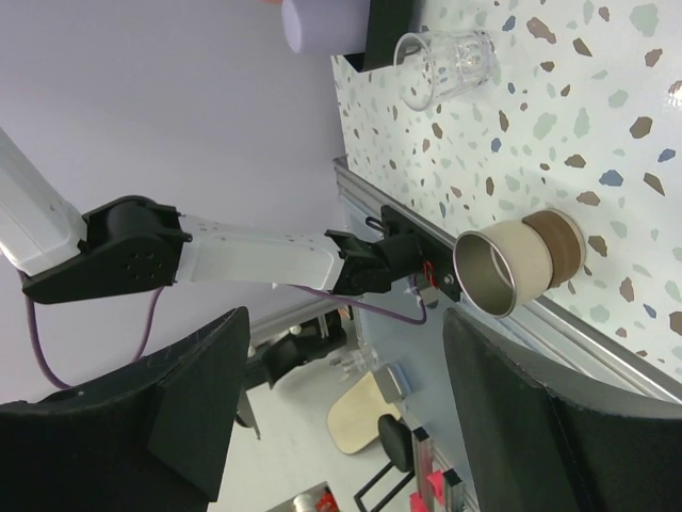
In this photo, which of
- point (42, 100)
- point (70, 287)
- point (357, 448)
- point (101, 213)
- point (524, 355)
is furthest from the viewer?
point (357, 448)

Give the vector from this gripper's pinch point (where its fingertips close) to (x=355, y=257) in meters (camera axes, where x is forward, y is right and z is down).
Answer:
(0.383, 0.009, -0.024)

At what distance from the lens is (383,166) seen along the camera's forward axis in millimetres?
644

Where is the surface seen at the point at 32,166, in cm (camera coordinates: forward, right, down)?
(35.0, -26.8, -8.1)

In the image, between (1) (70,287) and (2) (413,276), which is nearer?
(1) (70,287)

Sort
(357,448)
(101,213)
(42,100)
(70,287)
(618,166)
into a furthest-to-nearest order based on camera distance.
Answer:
(357,448)
(42,100)
(101,213)
(70,287)
(618,166)

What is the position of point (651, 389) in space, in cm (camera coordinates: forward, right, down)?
(33.3, 24.3, 10.2)

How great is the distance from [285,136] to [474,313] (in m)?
0.454

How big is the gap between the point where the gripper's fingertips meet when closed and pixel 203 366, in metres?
0.061

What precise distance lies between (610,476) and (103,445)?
7.2 centimetres

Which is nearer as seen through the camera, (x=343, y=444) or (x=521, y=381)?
(x=521, y=381)

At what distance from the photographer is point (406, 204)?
2.019ft

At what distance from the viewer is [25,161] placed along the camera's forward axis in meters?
0.343

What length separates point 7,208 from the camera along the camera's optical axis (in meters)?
0.332

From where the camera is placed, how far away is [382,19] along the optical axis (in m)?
0.401

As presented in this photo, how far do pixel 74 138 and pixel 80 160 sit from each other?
0.111 ft

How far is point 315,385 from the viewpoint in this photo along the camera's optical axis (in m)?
2.959

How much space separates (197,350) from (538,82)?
1.117 ft

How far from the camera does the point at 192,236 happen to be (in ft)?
1.379

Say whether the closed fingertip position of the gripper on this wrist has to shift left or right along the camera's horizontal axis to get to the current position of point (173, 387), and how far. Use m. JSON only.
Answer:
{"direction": "left", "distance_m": 0.034}

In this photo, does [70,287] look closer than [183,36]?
Yes

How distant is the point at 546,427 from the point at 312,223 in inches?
31.66

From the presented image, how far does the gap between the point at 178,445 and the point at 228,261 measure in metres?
0.383

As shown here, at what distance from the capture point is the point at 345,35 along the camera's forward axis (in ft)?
1.355

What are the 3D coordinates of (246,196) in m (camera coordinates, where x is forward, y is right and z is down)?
(0.775, -0.190, -0.121)

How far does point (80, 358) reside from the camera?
30.89 inches

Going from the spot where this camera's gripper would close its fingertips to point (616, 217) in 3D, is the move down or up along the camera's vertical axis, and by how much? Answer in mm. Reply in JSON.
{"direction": "up", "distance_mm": 52}
